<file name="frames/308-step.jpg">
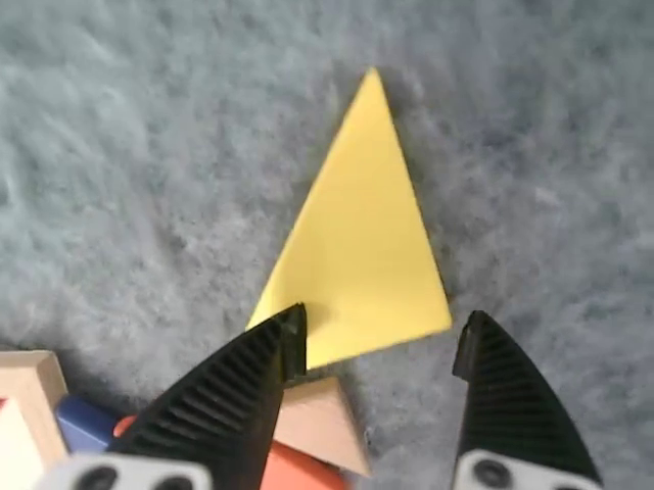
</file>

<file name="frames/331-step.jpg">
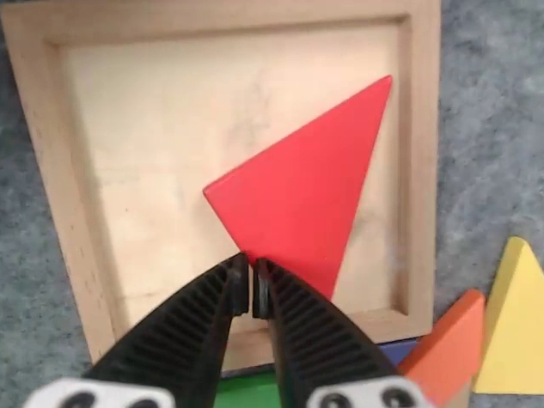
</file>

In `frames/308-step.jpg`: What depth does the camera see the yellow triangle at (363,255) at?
11.8cm
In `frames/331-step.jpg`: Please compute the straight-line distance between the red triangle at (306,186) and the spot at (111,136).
6.8cm
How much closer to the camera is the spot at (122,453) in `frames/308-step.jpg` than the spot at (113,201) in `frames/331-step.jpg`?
5.6cm
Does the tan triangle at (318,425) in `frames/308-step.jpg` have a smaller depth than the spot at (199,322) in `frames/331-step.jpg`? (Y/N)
N
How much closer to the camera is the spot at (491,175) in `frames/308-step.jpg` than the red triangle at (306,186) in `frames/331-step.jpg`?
2.6cm
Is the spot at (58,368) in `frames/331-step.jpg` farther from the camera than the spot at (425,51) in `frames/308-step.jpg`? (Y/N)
Y
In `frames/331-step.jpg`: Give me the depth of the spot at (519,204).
16.1cm
